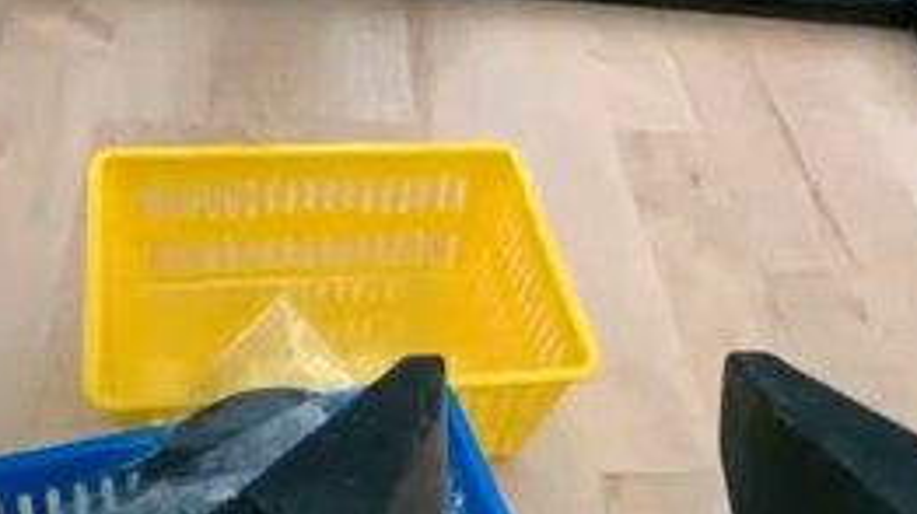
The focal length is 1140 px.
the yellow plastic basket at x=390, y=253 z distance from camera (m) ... 0.421
